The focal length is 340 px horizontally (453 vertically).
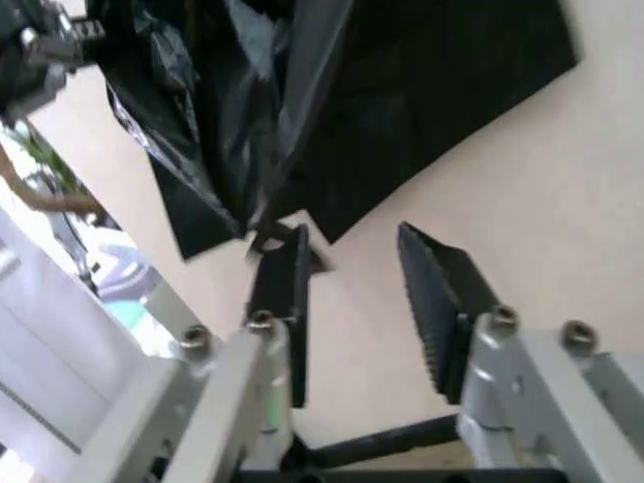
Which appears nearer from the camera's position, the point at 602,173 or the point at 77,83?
the point at 602,173

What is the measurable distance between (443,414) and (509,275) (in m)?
0.264

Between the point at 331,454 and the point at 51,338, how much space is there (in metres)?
0.875

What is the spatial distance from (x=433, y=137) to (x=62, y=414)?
3.795 feet

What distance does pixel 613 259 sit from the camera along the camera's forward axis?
399mm

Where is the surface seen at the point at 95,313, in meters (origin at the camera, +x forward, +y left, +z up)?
(1.089, 0.752, -0.180)

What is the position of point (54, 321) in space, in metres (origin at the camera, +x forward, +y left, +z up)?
(0.999, 0.819, -0.183)

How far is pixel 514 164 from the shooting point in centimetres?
38.3

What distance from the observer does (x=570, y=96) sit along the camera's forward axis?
1.109 feet

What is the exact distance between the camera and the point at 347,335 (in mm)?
592

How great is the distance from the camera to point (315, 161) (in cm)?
40.1

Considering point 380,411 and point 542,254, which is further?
point 380,411

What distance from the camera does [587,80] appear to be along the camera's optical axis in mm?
327

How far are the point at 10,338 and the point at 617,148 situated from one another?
1339 mm

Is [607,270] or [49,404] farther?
[49,404]

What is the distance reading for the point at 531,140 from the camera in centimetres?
36.6

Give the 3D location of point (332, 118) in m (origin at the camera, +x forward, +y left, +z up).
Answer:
(0.372, -0.012, 0.102)

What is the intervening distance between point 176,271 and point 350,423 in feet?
1.422

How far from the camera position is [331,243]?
0.462 m

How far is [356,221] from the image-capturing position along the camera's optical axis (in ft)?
1.442

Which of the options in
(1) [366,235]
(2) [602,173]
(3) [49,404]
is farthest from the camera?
(3) [49,404]

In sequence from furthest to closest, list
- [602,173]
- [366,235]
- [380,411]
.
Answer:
[380,411] > [366,235] > [602,173]

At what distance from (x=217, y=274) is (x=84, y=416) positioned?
731 millimetres
